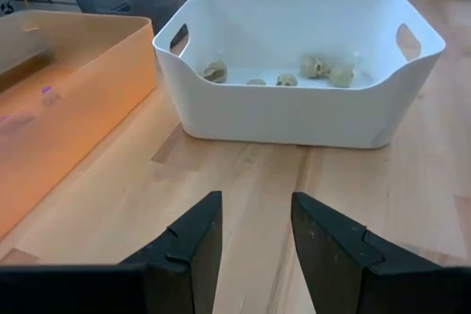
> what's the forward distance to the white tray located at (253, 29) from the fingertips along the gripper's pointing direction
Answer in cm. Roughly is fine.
roughly 23 centimetres
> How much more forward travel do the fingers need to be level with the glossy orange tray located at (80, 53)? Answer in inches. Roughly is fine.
roughly 11 inches
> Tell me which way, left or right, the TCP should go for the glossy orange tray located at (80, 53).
left
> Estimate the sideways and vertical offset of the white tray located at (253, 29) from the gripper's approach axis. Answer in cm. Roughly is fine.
1 centimetre to the right and 7 centimetres up
